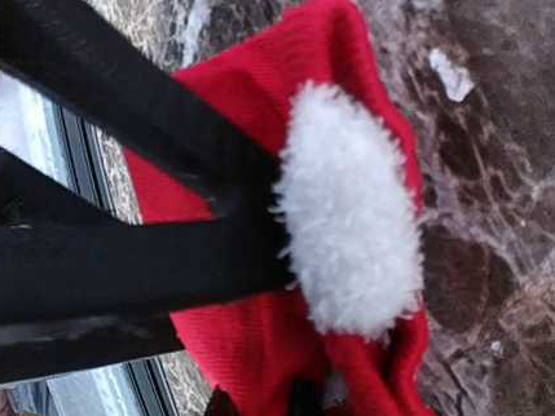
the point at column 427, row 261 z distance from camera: 0.064 m
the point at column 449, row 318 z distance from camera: 0.063 m
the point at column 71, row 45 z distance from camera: 0.050 m
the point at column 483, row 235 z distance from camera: 0.056 m
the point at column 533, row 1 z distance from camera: 0.044 m
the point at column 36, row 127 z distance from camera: 0.236 m
